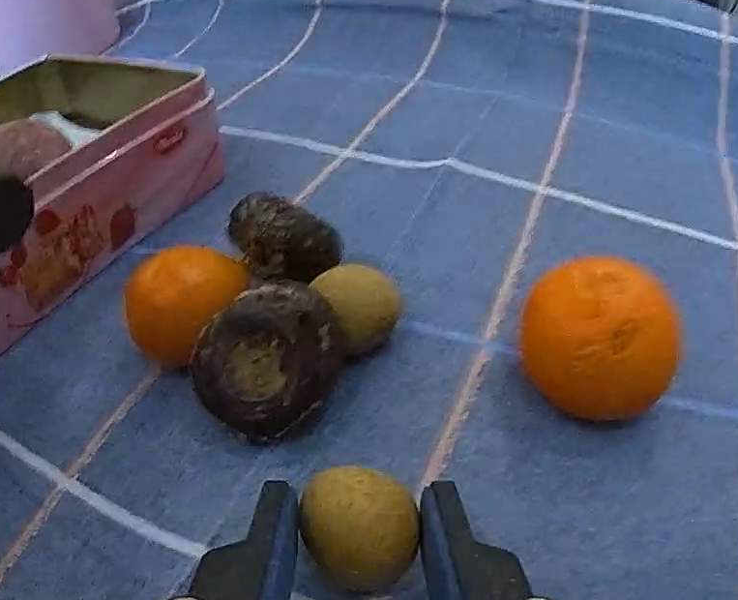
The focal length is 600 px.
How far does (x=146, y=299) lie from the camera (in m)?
0.160

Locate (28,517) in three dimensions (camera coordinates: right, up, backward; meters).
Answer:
(-0.091, -0.057, -0.133)

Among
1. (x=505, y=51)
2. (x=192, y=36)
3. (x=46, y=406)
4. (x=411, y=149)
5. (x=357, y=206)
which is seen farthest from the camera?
(x=192, y=36)

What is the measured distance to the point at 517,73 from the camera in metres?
0.322

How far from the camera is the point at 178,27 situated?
1.389 feet

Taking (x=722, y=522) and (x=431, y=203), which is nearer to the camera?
(x=722, y=522)

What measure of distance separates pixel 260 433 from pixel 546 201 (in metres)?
0.151

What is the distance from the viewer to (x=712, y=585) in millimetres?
115

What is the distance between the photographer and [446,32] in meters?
0.344

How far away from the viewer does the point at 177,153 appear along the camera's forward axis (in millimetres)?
224

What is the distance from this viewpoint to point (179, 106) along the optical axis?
0.217 m

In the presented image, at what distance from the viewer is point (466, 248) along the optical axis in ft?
0.691

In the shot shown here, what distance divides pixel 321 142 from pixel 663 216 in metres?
0.157

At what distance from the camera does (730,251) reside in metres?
0.211

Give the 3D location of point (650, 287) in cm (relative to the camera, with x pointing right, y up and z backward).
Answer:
(7.4, 0.4, -14.5)

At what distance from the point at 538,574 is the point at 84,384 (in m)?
0.140

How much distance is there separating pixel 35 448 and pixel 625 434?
0.168 m

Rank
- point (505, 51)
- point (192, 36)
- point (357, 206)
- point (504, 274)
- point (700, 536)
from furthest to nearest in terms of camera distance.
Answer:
point (192, 36) > point (505, 51) > point (357, 206) > point (504, 274) > point (700, 536)

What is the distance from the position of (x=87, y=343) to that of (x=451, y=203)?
14.5cm

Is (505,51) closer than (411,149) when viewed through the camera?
No

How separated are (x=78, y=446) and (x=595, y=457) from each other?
14.3cm

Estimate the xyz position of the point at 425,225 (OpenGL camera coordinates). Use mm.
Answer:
(21, 28, -222)
